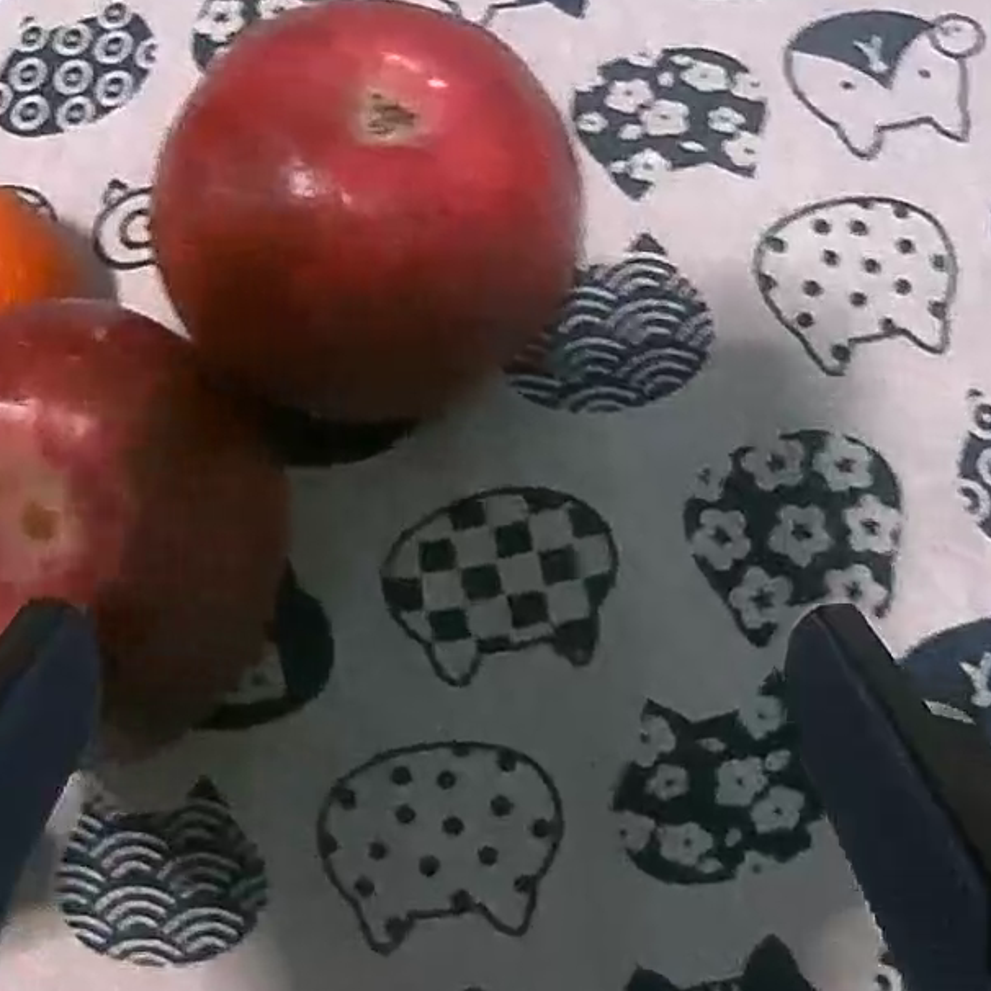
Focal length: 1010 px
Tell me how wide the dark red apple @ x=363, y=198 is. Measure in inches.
It measures about 2.6 inches.
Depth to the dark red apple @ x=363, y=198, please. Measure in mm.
It's about 139 millimetres away.
